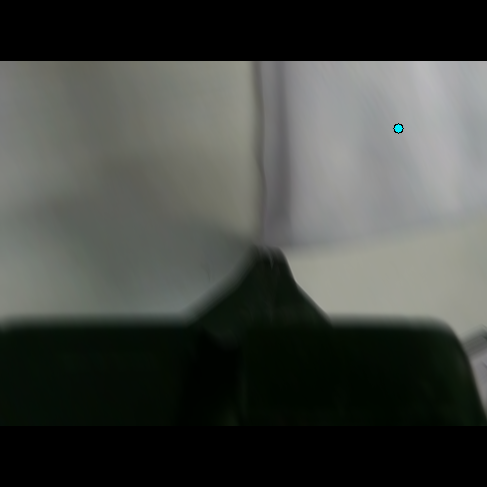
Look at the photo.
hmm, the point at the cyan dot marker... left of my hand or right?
right
